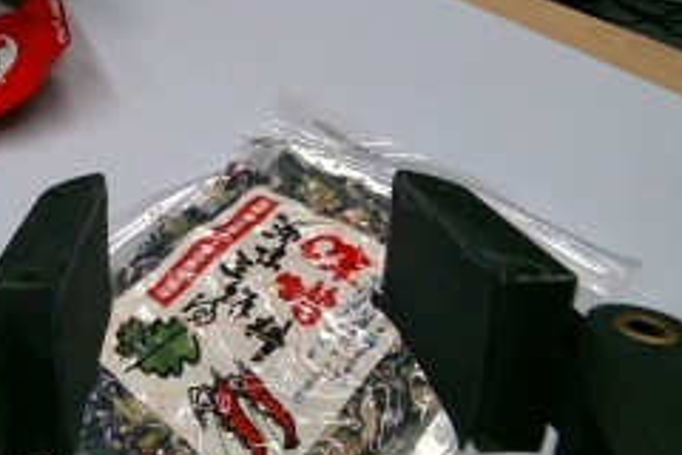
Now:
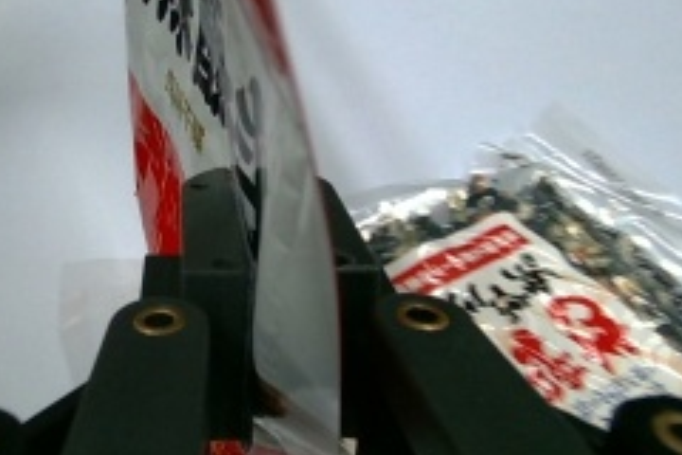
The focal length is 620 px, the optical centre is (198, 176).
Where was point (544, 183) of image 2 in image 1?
[285, 154]
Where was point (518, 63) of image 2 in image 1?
[257, 67]
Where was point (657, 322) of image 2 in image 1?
[381, 236]
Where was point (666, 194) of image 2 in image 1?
[381, 140]
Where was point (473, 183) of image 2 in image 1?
[229, 170]
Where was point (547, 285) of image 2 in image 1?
[297, 234]
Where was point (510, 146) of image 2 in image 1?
[257, 133]
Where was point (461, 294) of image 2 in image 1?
[231, 260]
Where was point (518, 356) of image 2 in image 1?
[283, 296]
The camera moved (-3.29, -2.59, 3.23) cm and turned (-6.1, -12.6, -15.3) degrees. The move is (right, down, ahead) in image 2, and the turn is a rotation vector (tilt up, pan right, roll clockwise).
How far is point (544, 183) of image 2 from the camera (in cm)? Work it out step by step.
In image 1: (285, 154)
Lens distortion: small
Without the rotation = (285, 154) rotated by (6.1, 12.6, 15.3) degrees = (443, 129)
Parallax in x = 443 − 544 = -101 px
Pixels from centre = 443 − 198 = 245 px
Depth = (focal length × move right − pixels from centre × move ahead) / parallax = (620 × (-3.29) − 245 × 3.23) / (-101) = (-2039.8 − 791.35) / (-101) = -2831.15 / (-101) = 28.0 cm
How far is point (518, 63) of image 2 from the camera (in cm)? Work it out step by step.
In image 1: (257, 67)
Lens distortion: small
Without the rotation = (257, 67) rotated by (6.1, 12.6, 15.3) degrees = (440, 30)
Parallax in x = 440 − 518 = -78 px
Pixels from centre = 440 − 198 = 242 px
Depth = (focal length × move right − pixels from centre × move ahead) / parallax = (620 × (-3.29) − 242 × 3.23) / (-78) = (-2039.8 − 781.66) / (-78) = -2821.46 / (-78) = 36.2 cm
